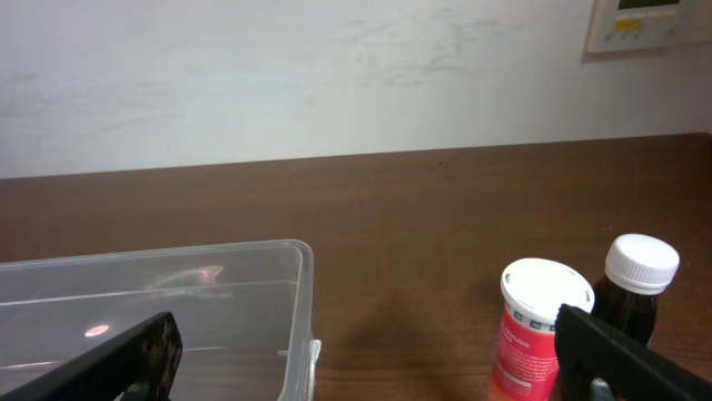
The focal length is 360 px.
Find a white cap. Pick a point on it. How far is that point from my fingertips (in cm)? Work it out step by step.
Where the fingertips would meet: pixel (352, 331), depth: about 9.5 cm
White cap: pixel (641, 260), depth: about 19.2 cm
Ahead = object depth - fingertip depth = 19.2 - 9.5 = 9.7 cm
Right of the fingertips: about 15.5 cm
Down from the fingertips: about -0.2 cm
Distance = sqrt(ahead^2 + right^2 + down^2) = sqrt(9.7^2 + 15.5^2 + (-0.2)^2) = 18.3 cm
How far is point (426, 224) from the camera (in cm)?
43.1
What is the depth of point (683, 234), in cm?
37.8
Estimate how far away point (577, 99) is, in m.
0.58
